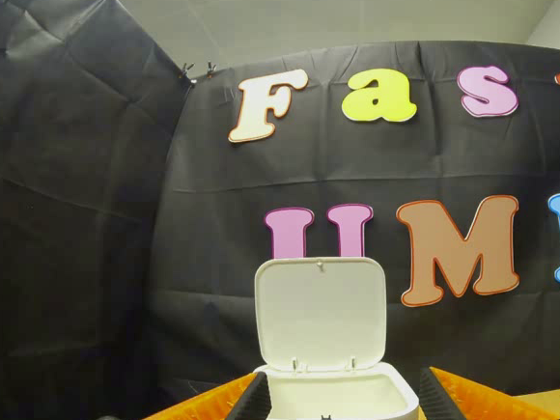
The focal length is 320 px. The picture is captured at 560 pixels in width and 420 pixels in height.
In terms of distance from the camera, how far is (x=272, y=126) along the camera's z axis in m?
0.958

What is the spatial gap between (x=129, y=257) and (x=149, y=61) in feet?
2.290

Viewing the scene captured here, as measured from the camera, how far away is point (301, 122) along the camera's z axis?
926 millimetres

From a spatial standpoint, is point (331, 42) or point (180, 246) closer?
point (180, 246)

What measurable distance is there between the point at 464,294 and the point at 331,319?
460 millimetres

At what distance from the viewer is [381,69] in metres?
0.870

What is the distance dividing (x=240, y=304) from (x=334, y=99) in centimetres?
76.8

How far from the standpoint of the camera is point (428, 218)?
0.708m

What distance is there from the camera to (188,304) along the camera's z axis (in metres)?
0.888

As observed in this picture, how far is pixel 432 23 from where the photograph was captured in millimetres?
1425

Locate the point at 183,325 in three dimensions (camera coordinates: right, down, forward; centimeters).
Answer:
(-32.1, 40.3, 87.3)

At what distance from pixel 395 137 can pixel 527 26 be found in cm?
160.2

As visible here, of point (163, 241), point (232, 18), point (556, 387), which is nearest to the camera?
point (556, 387)

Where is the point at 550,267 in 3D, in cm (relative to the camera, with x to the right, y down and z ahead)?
(68.6, 16.3, 54.1)

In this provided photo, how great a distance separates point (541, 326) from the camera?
520mm

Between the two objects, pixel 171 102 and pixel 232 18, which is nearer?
pixel 171 102

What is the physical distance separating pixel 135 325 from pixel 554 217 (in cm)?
125.2

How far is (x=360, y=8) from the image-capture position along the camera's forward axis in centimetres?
146.2

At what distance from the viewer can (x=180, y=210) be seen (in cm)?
97.0

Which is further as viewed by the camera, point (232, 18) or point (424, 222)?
point (232, 18)

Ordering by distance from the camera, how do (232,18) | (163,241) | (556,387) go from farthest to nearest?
(232,18), (163,241), (556,387)

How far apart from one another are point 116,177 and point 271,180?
18.26 inches

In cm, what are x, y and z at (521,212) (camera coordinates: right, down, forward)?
(61.6, -0.2, 60.6)
